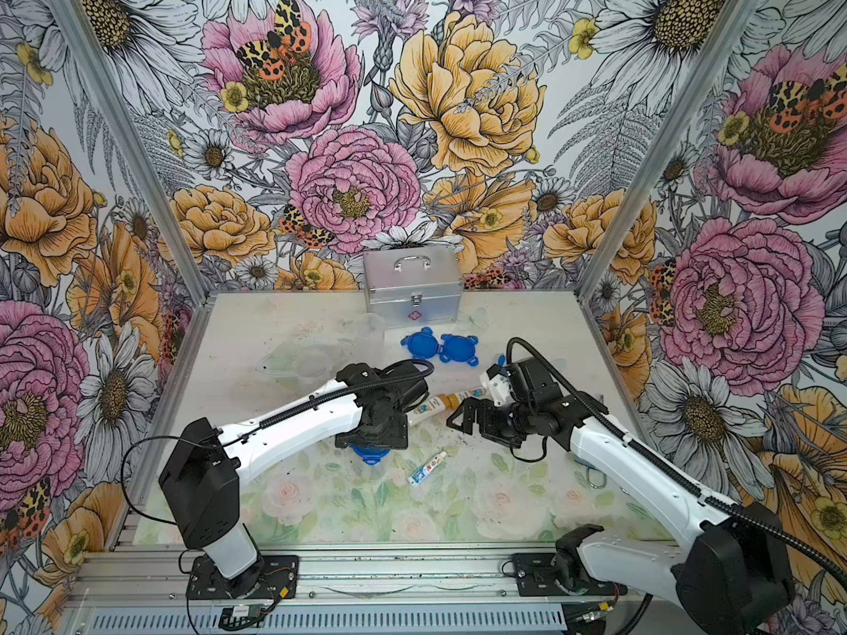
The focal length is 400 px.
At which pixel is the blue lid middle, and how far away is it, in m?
(457, 347), 1.102 m
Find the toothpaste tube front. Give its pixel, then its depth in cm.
(418, 474), 87.2 cm
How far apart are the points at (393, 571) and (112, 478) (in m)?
0.620
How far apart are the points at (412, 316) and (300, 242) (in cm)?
37.9
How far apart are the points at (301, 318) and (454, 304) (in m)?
0.441
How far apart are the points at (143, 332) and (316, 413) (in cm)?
67.8
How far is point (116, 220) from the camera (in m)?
0.875
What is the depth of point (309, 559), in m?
0.788
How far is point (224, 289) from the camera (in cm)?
127.2
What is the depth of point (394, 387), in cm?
62.9
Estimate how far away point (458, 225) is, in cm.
109.3
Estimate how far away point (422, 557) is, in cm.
79.0
